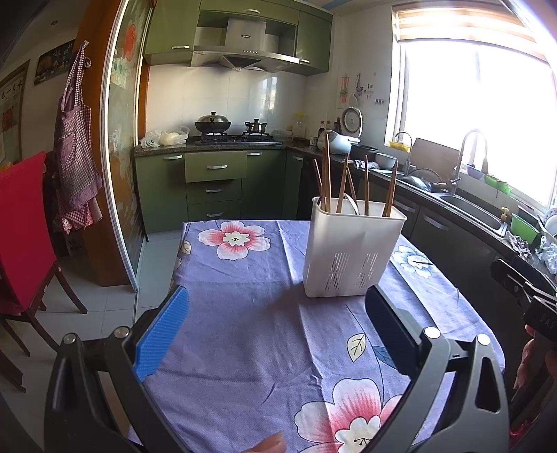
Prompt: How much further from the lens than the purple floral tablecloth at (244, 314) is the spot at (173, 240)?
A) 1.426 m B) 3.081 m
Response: A

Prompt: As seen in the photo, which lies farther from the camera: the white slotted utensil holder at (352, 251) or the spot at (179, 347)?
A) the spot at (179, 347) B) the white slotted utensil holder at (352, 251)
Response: B

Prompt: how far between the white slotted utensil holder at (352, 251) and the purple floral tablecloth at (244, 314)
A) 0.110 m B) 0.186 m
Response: B

